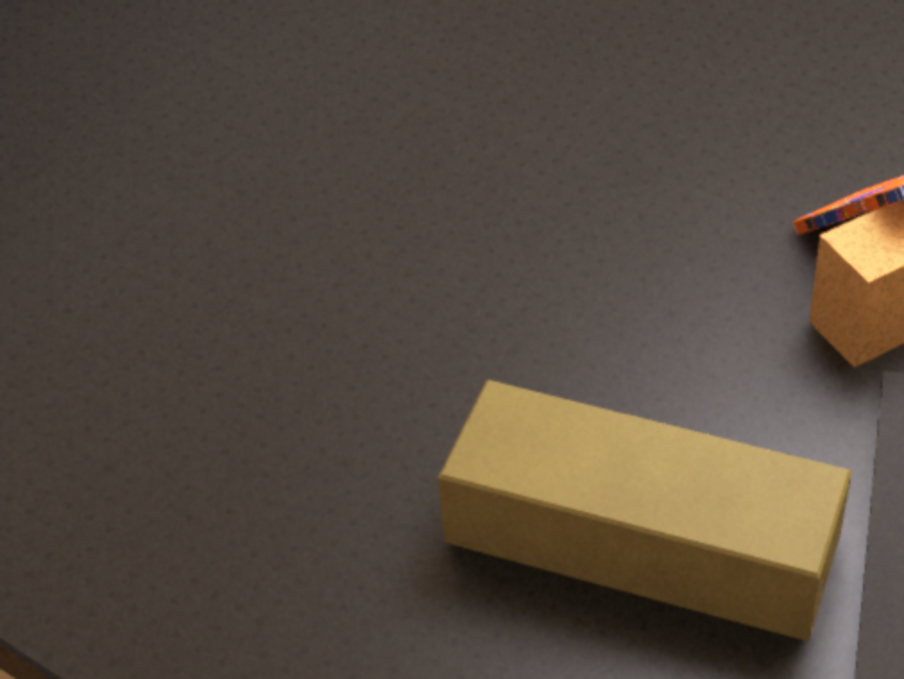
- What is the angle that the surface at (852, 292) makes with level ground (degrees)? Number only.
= 90
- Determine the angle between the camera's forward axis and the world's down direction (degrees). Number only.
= 43
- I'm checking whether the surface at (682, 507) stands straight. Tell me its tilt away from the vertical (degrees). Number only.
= 90
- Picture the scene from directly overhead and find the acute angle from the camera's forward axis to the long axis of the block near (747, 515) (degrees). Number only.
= 65
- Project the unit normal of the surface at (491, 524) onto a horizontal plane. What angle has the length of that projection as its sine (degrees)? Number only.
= 90
